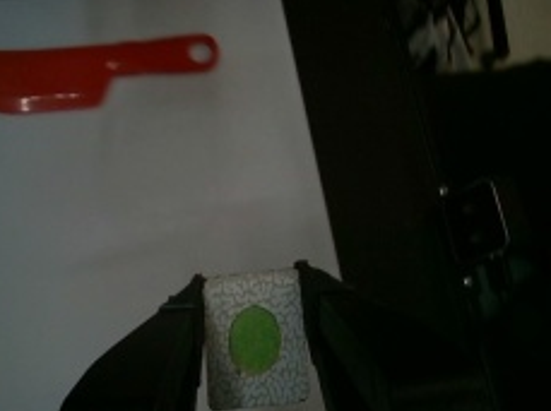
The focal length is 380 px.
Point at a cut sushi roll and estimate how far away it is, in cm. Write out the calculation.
Position in the image: (256, 344)
Edge pixels: (209, 344), (304, 336)
Size in the image = sqrt((304 - 209)^2 + (344 - 336)^2) = 95 px
True size: about 3.1 cm
Distance = focal length * true size / size in the image = 380 * 3.1 / 95 = 12.4 cm
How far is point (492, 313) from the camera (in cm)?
29.1
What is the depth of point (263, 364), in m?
0.121
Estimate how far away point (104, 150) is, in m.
0.268
